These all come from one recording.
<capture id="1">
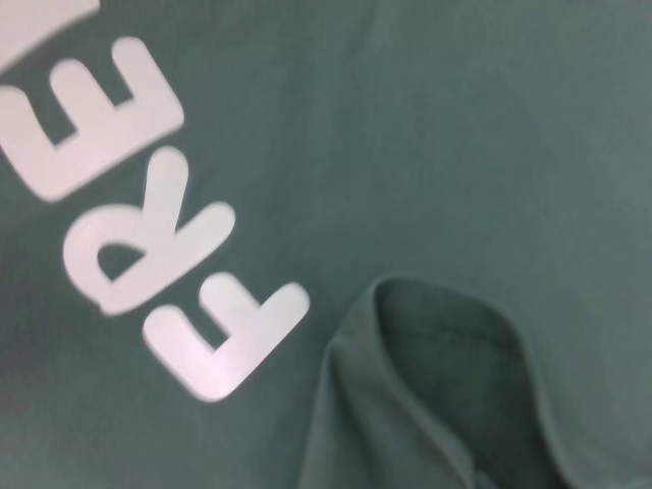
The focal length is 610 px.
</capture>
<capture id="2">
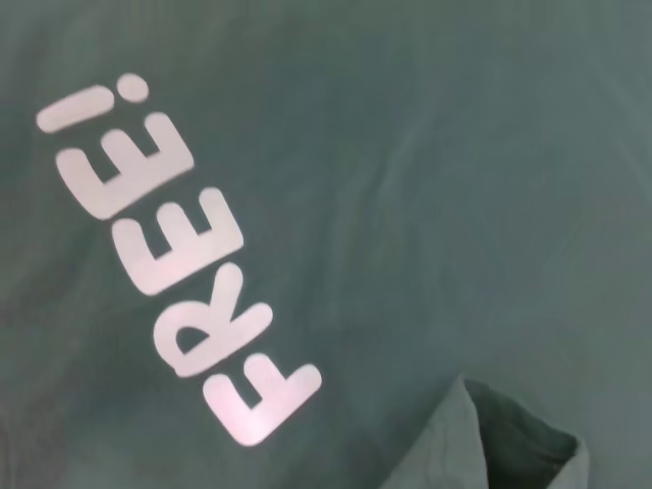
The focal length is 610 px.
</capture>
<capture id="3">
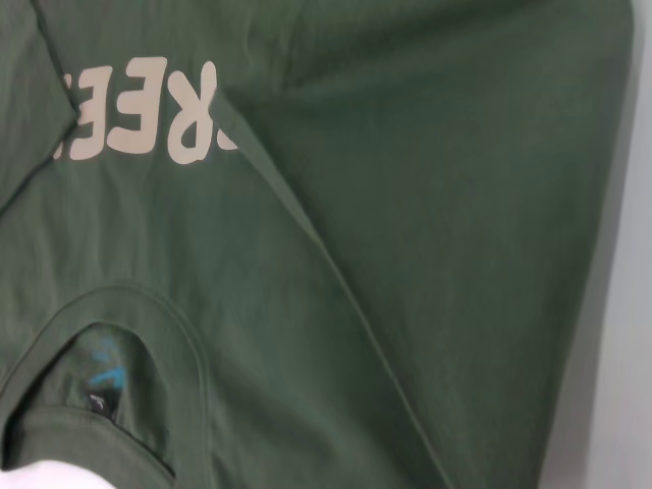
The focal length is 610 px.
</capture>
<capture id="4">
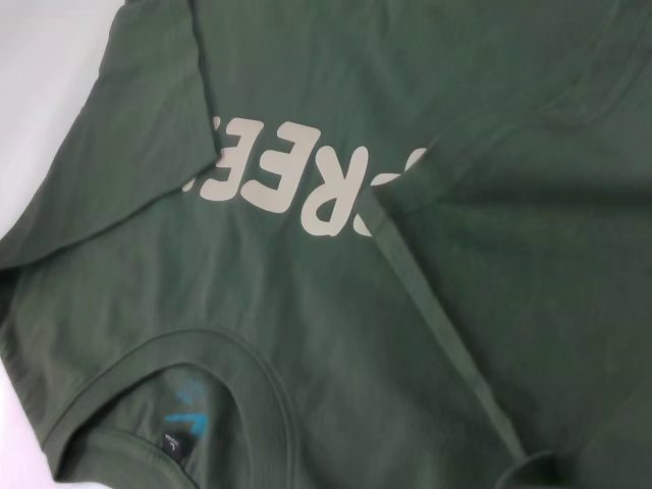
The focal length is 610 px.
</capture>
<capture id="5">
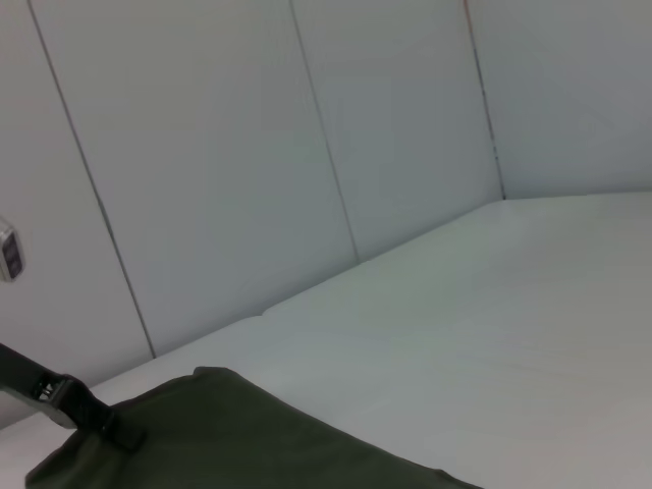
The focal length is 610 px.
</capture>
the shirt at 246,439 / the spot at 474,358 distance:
22.5 cm
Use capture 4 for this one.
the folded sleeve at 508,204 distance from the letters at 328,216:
9.6 cm
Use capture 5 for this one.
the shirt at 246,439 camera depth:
54.6 cm
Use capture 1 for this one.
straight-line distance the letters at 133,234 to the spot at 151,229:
0.5 cm
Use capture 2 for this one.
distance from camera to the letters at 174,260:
28.4 cm
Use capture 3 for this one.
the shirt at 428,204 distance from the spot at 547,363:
7.2 cm
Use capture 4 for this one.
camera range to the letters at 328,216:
32.4 cm
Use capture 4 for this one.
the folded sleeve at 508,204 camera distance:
27.0 cm
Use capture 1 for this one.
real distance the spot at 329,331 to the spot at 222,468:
5.4 cm
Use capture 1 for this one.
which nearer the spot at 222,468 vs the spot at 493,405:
The spot at 222,468
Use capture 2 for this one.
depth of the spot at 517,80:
35.9 cm
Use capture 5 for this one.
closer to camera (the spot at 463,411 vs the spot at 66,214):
The spot at 463,411
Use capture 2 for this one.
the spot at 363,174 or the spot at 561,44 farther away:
The spot at 561,44
